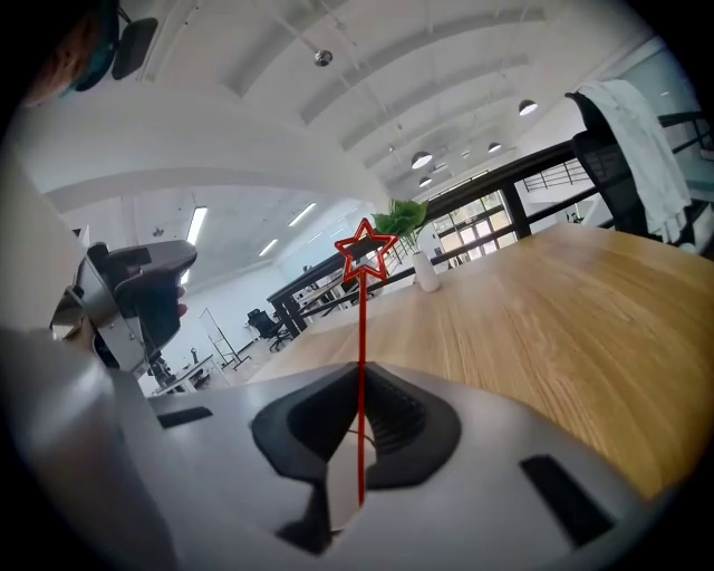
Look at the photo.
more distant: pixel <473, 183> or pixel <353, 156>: pixel <353, 156>
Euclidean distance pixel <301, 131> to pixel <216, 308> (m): 6.03
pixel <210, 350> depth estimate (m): 4.10
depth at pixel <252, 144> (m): 1.31
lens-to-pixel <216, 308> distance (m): 4.89
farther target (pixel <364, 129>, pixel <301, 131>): pixel <364, 129>
